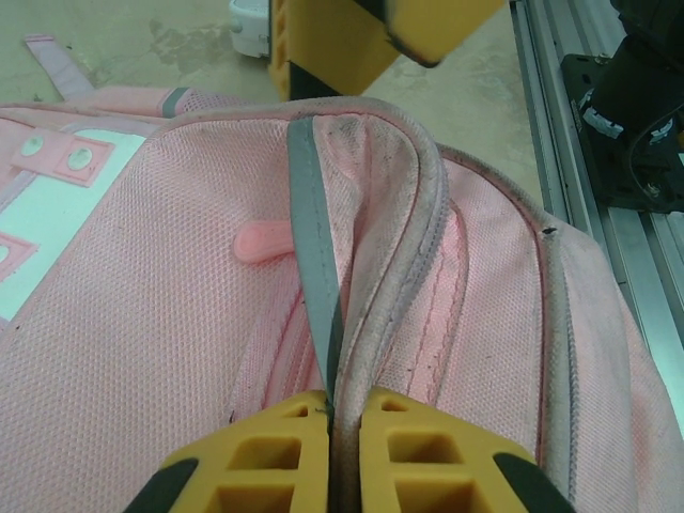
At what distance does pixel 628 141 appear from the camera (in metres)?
0.329

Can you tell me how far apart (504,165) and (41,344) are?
320mm

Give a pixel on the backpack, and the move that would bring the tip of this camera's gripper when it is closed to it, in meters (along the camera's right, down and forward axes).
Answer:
[139,322], offset (-0.064, -0.014, 0.036)

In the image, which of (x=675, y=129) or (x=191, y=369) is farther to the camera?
(x=675, y=129)

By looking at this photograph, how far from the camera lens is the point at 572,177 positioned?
325 millimetres

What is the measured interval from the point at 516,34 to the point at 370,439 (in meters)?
0.513

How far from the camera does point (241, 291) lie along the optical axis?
0.425 ft

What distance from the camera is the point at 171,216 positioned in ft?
0.473

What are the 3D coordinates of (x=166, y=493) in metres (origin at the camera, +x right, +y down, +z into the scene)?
(-0.023, 0.032, 0.056)

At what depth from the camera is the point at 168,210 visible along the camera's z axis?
0.477 ft

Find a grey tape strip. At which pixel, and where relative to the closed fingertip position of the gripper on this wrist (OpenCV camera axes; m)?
[315,267], offset (-0.007, -0.032, 0.003)

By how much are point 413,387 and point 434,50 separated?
7.8cm

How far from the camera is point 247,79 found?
39.3 centimetres

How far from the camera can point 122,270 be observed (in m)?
0.139

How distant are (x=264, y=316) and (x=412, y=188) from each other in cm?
5.8

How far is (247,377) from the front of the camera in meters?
0.118

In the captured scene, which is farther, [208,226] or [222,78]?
[222,78]

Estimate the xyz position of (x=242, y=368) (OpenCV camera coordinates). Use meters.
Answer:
(-0.028, 0.032, 0.119)
